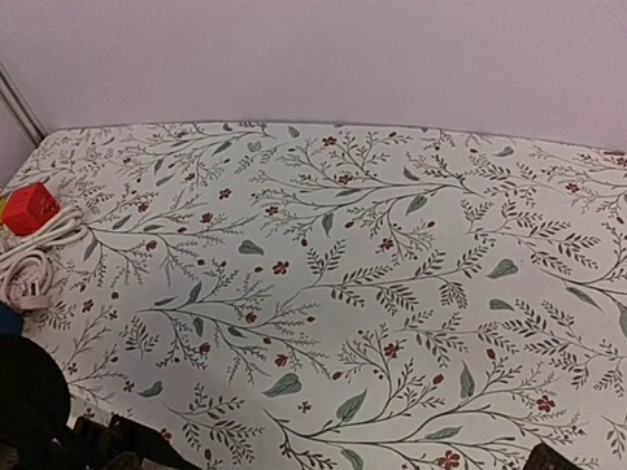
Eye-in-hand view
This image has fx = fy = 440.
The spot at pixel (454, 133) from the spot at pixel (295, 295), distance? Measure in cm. 28.2 cm
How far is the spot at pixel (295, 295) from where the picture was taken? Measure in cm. 41.7 cm
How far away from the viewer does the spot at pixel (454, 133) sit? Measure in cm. 51.7 cm
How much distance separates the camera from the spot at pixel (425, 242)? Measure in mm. 425 mm
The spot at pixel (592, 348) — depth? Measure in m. 0.317 m
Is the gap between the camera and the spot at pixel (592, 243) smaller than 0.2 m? no
